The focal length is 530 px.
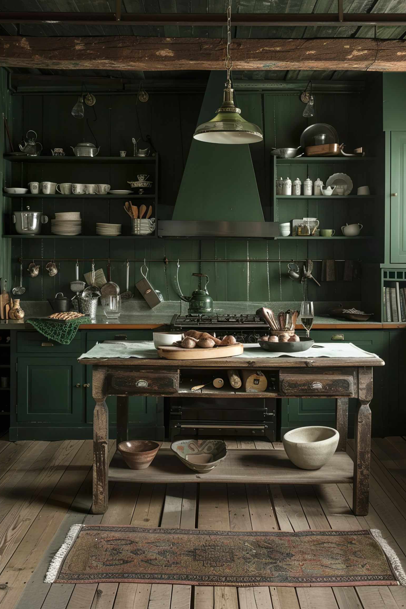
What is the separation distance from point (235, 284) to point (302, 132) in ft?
5.11

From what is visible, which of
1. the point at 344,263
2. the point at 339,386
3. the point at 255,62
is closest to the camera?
the point at 339,386

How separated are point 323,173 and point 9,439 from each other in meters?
3.64

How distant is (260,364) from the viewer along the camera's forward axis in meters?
2.76

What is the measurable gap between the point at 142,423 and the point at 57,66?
2726 millimetres

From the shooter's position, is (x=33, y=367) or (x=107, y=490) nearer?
(x=107, y=490)

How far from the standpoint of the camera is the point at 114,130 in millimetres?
5019

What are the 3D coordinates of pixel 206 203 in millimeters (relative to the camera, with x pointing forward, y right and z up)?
(4573, 27, 869)

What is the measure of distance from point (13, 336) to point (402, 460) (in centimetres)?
309

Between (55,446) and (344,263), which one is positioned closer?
(55,446)

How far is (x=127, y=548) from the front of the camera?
2.63 metres

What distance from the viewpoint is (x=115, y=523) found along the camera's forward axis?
2.89 metres

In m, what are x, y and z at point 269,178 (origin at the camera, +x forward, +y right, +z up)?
(5.03, 0.63, 1.19)

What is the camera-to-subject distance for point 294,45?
136 inches

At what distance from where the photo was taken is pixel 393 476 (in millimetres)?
3551

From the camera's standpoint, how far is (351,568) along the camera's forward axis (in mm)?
2446

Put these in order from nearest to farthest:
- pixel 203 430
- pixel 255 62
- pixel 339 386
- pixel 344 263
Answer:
pixel 339 386 < pixel 255 62 < pixel 203 430 < pixel 344 263

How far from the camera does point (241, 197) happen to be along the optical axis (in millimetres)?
4573

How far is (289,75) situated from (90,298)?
2684 mm

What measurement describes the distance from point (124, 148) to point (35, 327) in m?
1.95

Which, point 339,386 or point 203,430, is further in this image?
point 203,430

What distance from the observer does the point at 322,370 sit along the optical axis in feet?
9.38

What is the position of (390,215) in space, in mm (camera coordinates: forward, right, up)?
(4409, 1563, 739)
